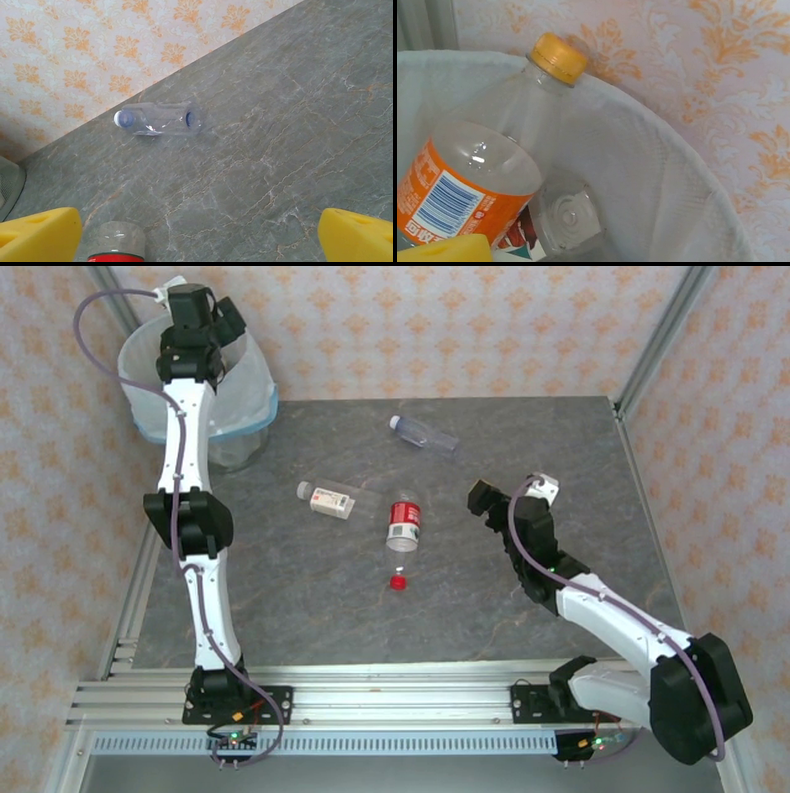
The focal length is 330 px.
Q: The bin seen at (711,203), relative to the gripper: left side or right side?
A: Right.
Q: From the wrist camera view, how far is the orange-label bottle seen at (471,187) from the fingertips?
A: 123 millimetres.
